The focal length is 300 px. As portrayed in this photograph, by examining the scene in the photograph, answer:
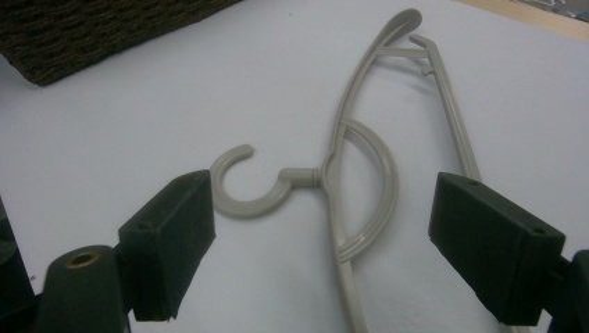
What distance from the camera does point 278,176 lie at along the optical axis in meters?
0.217

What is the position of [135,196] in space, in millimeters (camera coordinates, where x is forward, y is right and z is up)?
(220, -116, -22)

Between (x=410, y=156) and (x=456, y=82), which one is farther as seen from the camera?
(x=456, y=82)

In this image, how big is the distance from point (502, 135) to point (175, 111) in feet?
0.909

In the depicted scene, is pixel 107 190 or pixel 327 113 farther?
pixel 327 113

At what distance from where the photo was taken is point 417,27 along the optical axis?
1.109 feet

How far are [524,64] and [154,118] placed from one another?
355 mm

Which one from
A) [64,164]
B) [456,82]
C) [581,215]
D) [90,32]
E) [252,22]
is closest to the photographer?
[581,215]

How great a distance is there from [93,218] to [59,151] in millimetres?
84

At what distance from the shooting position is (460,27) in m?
0.341

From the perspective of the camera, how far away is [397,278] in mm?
176

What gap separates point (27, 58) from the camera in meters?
0.284

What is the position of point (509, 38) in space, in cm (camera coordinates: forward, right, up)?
(32.1, 23.1, 13.8)

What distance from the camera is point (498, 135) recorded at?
0.784 ft

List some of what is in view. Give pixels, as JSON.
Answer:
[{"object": "hanger", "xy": [334, 172]}]

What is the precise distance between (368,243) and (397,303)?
3.6 cm

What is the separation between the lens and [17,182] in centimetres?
23.1

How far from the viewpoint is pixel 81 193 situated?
22.3 cm
